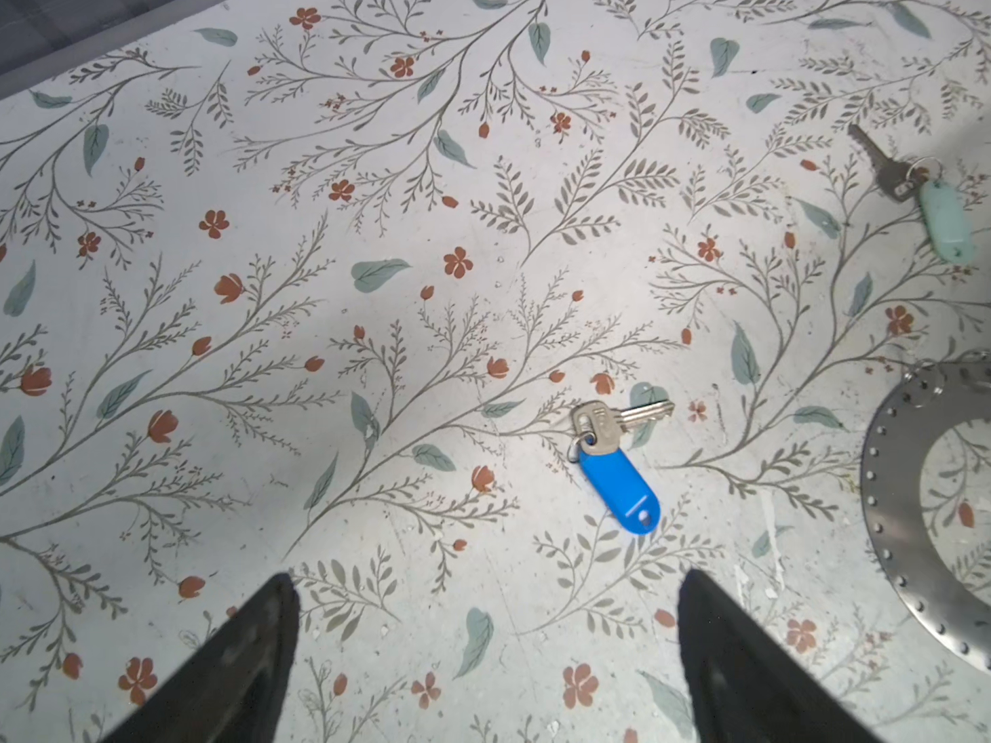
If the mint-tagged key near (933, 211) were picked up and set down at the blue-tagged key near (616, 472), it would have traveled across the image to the left.
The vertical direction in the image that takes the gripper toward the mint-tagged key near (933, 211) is up.
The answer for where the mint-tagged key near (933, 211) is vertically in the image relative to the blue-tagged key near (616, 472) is up.
